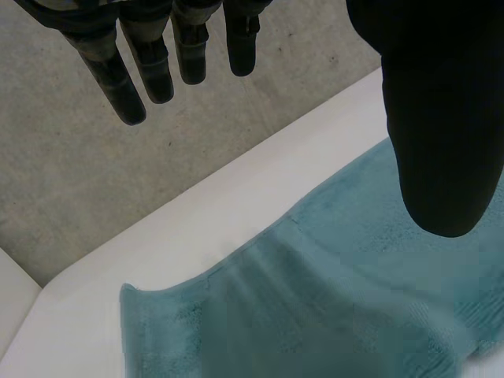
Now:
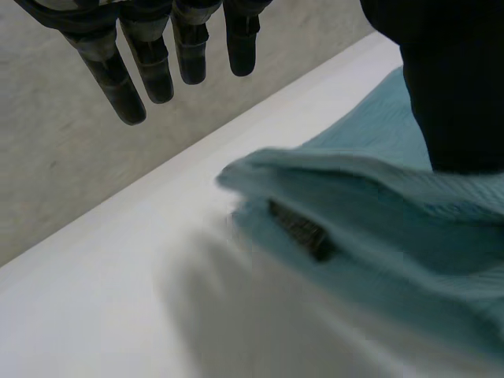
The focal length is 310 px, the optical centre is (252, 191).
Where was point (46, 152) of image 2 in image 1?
[164, 133]
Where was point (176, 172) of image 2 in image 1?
[272, 153]
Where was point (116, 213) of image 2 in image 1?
[223, 187]
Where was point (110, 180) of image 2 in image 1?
[212, 159]
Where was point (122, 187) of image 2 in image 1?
[221, 166]
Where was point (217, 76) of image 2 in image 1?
[306, 66]
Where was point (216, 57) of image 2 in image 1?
[307, 47]
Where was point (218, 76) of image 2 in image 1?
[307, 66]
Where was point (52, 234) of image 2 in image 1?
[166, 203]
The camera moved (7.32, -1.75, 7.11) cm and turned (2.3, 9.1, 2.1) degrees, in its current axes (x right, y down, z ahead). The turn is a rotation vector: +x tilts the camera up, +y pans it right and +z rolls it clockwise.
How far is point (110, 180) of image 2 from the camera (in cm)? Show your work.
Match in image 1: (212, 159)
Lens distortion: small
Without the rotation = (212, 159) rotated by (-2.3, -9.1, -2.1) degrees = (160, 173)
Disparity in x = 160 - 110 = 50 px
Pixels from centre = 160 - 252 = -92 px
Depth = (focal length * move right - pixels from centre * move ahead) / disparity = (310 * 7.32 - (-92) * 7.11) / 50 = (2269.2 - (-654.12)) / 50 = 2923.32 / 50 = 58.5 cm
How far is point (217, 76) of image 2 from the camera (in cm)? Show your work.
Match in image 1: (306, 66)
Lens distortion: small
Without the rotation = (306, 66) rotated by (-2.3, -9.1, -2.1) degrees = (252, 81)
Disparity in x = 252 - 217 = 35 px
Pixels from centre = 252 - 252 = 0 px
Depth = (focal length * move right - pixels from centre * move ahead) / disparity = (310 * 7.32 - 0 * 7.11) / 35 = (2269.2 - 0) / 35 = 2269.2 / 35 = 64.8 cm
